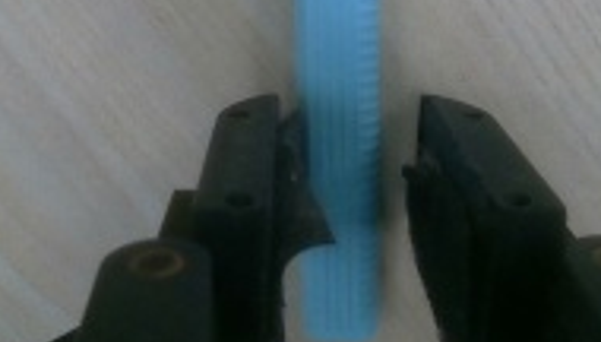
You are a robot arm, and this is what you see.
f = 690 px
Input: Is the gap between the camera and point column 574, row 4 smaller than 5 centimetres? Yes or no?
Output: No
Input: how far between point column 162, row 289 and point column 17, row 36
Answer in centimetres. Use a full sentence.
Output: The straight-line distance between point column 162, row 289 and point column 17, row 36 is 6.3 centimetres.
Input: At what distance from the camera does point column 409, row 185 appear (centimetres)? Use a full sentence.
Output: From the look of it, point column 409, row 185 is 10.5 centimetres from the camera.
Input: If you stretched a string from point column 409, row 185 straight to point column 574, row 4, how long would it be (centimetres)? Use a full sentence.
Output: Taking depth into account, point column 409, row 185 and point column 574, row 4 are 3.6 centimetres apart.
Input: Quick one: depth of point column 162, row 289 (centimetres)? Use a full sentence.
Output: The distance from the camera to point column 162, row 289 is 6.4 centimetres.
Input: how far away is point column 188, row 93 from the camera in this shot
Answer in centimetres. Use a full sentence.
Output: Looking through the camera, point column 188, row 93 is about 10.9 centimetres away.
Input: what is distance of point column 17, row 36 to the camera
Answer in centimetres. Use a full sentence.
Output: The camera sees point column 17, row 36 at a depth of 10.8 centimetres.
